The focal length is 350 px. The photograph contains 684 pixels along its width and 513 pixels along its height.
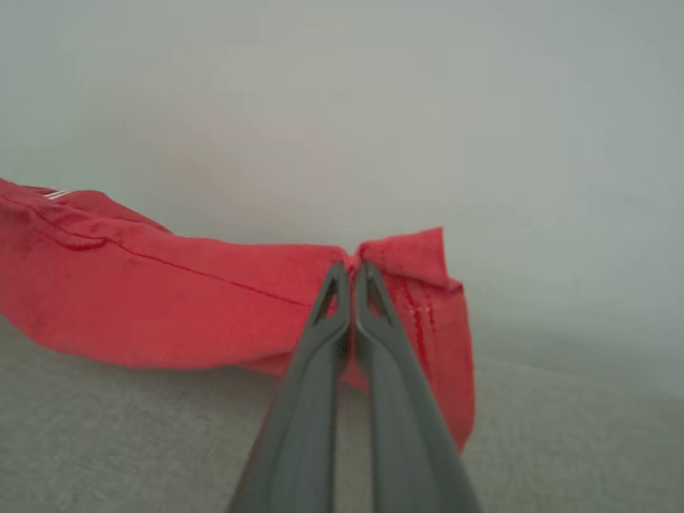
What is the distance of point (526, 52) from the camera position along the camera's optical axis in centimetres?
24.4

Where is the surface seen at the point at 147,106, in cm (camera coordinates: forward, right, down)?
(34.3, -19.2, -14.8)

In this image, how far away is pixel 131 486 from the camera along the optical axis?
160 mm

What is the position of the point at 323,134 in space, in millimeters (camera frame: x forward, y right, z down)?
(317, -16, -111)

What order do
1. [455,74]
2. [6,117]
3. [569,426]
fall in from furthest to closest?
1. [6,117]
2. [455,74]
3. [569,426]

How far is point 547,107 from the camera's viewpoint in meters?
0.26

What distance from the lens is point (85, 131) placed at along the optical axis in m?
0.38

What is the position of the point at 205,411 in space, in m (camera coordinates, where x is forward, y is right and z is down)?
(0.194, -0.075, 0.085)

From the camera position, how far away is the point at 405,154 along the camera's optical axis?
31.0 centimetres

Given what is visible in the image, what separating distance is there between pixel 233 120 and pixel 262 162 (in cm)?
4.6

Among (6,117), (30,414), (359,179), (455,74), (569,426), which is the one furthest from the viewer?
(6,117)

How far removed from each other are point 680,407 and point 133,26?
524 millimetres

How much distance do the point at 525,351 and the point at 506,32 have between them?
0.33m

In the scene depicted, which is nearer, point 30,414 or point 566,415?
point 30,414

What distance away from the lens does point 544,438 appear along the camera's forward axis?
0.20 meters

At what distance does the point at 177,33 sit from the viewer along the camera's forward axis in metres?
0.30

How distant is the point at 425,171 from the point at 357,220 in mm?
85

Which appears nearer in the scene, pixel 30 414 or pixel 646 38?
pixel 30 414

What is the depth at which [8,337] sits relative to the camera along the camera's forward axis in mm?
220

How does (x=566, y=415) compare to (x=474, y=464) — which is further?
(x=566, y=415)

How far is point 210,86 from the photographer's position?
316mm

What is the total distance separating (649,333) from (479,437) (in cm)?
29.1

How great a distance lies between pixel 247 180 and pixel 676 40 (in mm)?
360
